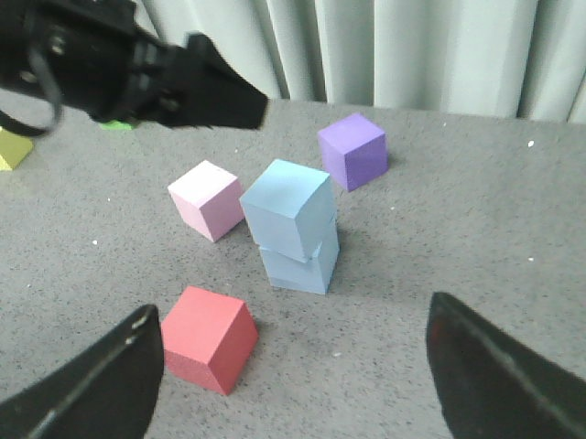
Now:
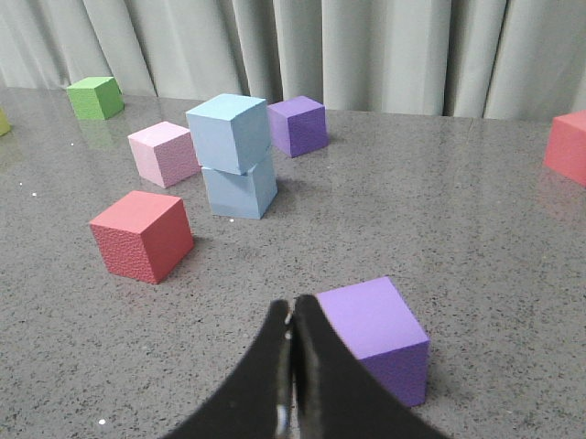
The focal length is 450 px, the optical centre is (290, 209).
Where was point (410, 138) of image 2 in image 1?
[484, 158]
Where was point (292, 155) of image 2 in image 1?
[349, 189]
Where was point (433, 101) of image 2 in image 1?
[509, 100]
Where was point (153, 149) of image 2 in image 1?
[198, 209]
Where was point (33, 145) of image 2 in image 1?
[62, 172]
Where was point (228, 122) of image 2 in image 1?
[292, 219]
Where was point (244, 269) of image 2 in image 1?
[318, 375]
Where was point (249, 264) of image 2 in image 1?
[323, 368]
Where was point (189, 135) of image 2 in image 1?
[236, 184]
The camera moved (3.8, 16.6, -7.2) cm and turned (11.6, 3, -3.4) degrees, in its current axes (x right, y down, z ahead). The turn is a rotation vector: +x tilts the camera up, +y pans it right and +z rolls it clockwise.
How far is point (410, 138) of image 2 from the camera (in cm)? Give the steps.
Match in image 1: (484, 158)
Lens distortion: small
Corrected for the turn = (484, 158) rotated by (-11.6, -3, 3.4) degrees = (457, 260)
Disparity in y = 260 - 138 = 122 px
Pixels from centre = 260 - 209 = 51 px
Depth = (focal length × move down - pixels from centre × move ahead) / disparity = (450 × 16.6 - 51 × (-7.2)) / 122 = (7470 - (-367.2)) / 122 = 7837.2 / 122 = 64.2 cm
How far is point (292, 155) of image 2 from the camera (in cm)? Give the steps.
Match in image 1: (349, 189)
Lens distortion: small
Corrected for the turn = (349, 189) rotated by (-11.6, -3, 3.4) degrees = (324, 283)
Disparity in y = 283 - 155 = 128 px
Pixels from centre = 283 - 209 = 74 px
Depth = (focal length × move down - pixels from centre × move ahead) / disparity = (450 × 16.6 - 74 × (-7.2)) / 128 = (7470 - (-532.8)) / 128 = 8002.8 / 128 = 62.5 cm
